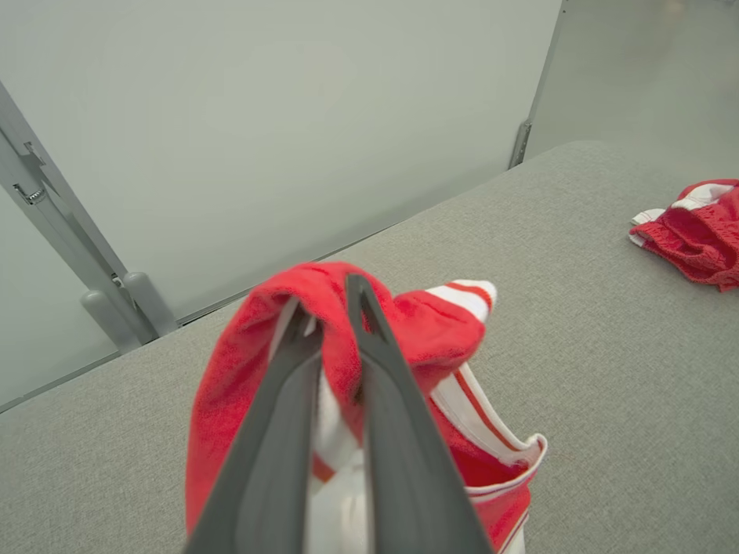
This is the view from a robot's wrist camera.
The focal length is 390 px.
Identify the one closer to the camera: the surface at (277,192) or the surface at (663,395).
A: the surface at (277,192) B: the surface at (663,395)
B
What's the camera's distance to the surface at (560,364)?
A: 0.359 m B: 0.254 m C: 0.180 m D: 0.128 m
A
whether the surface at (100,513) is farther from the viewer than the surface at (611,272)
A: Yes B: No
B
